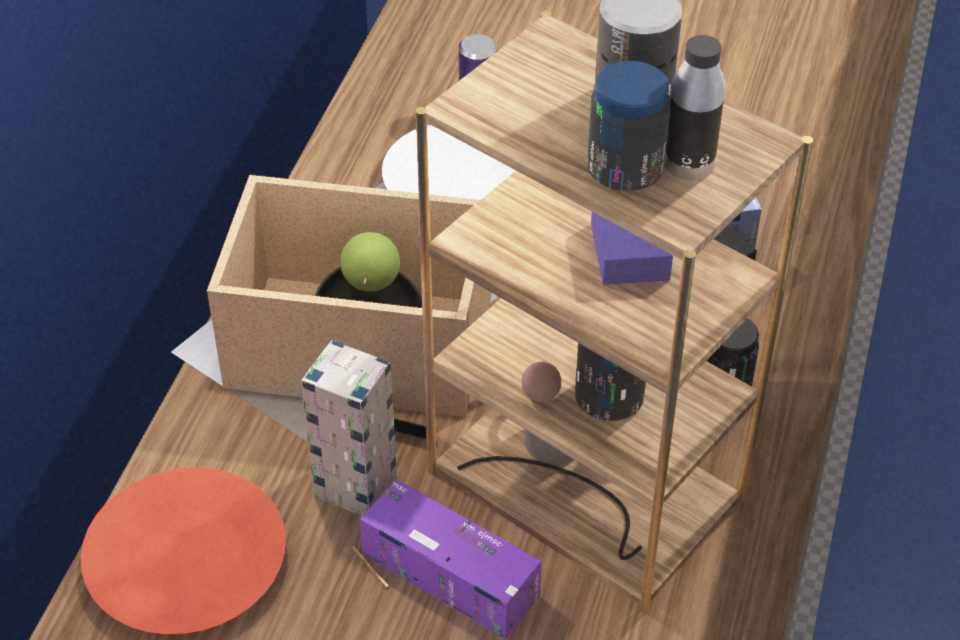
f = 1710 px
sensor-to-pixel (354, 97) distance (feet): 8.1
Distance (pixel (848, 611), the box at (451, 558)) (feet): 4.0
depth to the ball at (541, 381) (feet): 5.9
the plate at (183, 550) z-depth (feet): 6.3
